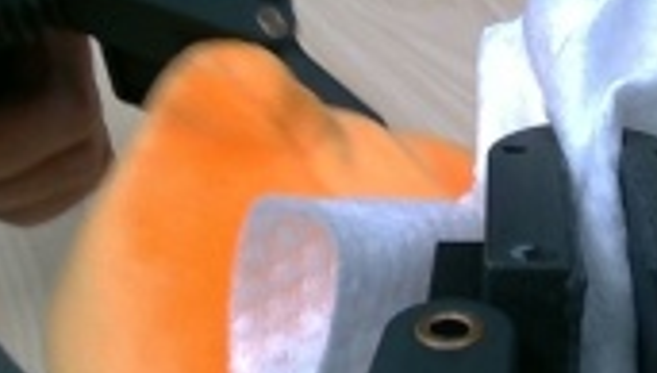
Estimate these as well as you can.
- Could you check which is nearer to the camera, pixel [267, 344] or pixel [44, 5]?
= pixel [267, 344]
- Estimate how far from the lens pixel [578, 1] is. [m] Just the number.
= 0.131
- Identify the one closer to the camera: pixel [532, 290] or pixel [570, 101].
= pixel [532, 290]
- Quick check: how far is pixel [532, 290] from pixel [543, 78] in m? Just the number.
= 0.056
- What is the depth value of pixel [190, 317] in m? Just the number.
= 0.109
- If I'm looking through this camera, how far away is pixel [543, 78] in m? Just the number.
= 0.121
